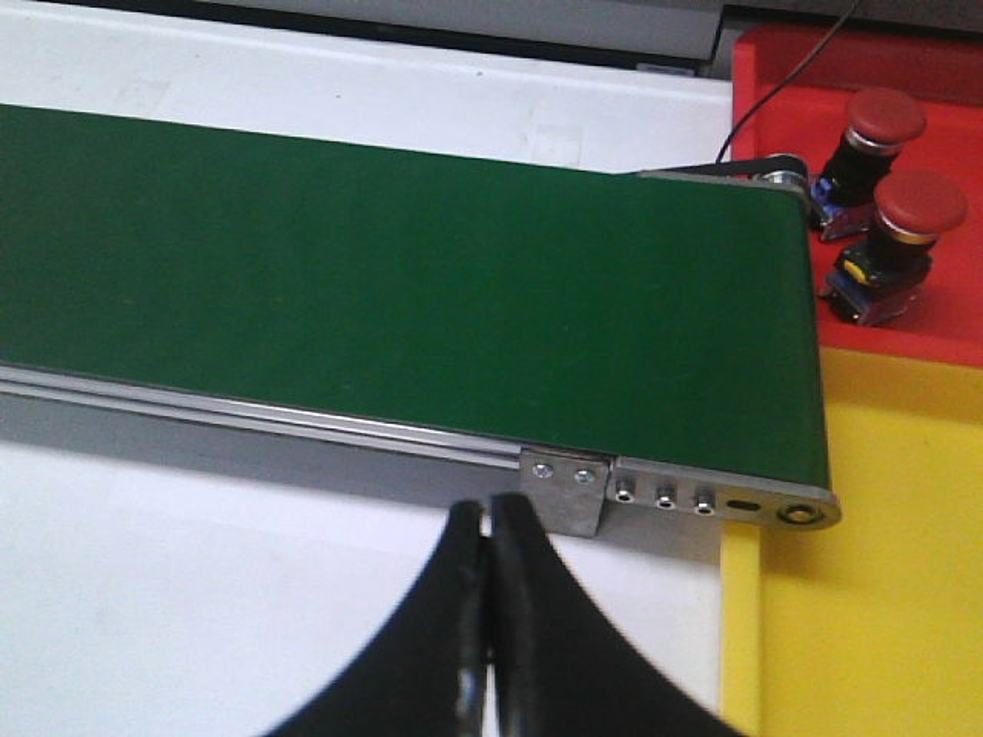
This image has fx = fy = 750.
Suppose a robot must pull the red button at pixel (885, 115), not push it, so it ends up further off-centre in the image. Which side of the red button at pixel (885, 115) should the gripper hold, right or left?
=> right
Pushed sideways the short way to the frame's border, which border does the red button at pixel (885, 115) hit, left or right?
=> right
